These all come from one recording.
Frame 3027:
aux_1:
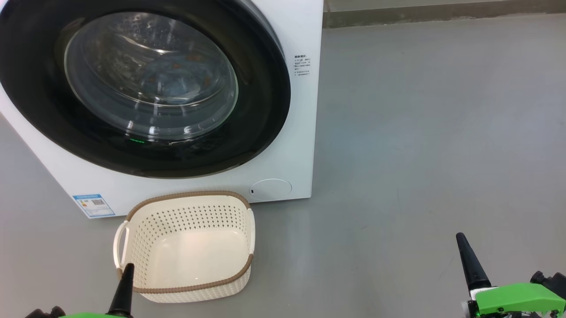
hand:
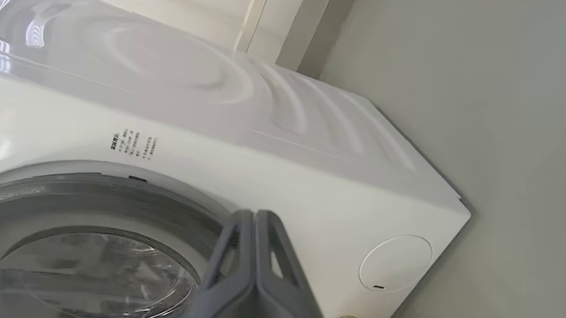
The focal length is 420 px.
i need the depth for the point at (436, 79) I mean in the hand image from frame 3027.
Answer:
75.5cm
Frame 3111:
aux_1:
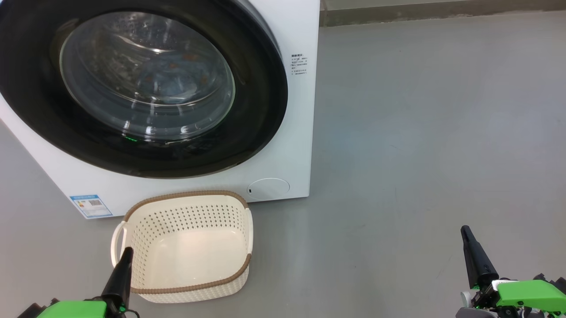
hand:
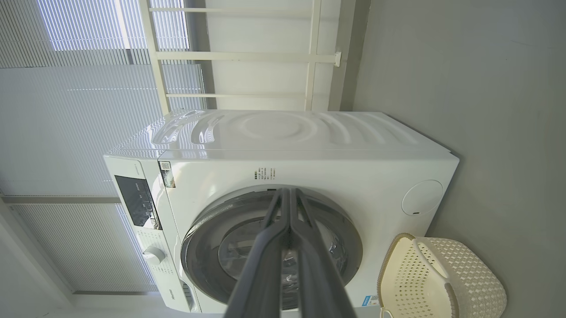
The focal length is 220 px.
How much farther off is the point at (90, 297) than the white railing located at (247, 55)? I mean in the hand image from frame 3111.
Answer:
88.8cm
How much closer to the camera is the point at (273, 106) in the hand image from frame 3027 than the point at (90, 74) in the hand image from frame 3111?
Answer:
54.2cm
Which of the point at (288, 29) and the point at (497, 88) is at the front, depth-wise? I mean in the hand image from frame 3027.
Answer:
the point at (497, 88)
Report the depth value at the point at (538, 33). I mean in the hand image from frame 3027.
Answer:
57.7cm
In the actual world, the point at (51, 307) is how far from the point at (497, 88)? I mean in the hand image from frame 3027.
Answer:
69.8cm
